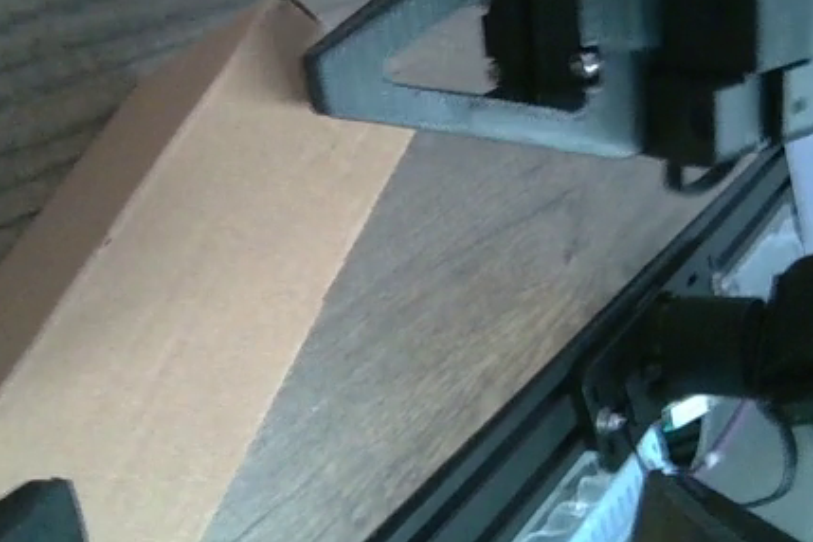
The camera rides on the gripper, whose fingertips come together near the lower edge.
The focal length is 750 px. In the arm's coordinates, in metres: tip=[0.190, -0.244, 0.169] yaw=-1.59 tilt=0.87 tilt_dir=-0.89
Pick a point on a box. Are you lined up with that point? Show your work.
Box: at (116, 361)
Going straight down, the gripper lands at: (121, 447)
Offset right in the picture: about 0.000 m
Offset up in the picture: about 0.017 m
Picture right, in the arm's axes = (cos(yaw), sin(yaw)) = (cos(-1.59), sin(-1.59)) = (-0.019, -1.000)
Picture up, in the arm's axes = (-sin(yaw), cos(yaw)) = (1.000, -0.019)
Move = offset right * picture right + offset up * picture up = 0.000 * (-0.019, -1.000) + 0.017 * (1.000, -0.019) = (0.017, 0.000) m
Goal = tip + move = (0.190, -0.244) + (0.017, 0.000) = (0.207, -0.244) m
Length of the move = sqrt(0.017^2 + 0.000^2) = 0.017 m
Lined up (within 0.02 m)? 0.017 < 0.02, so yes
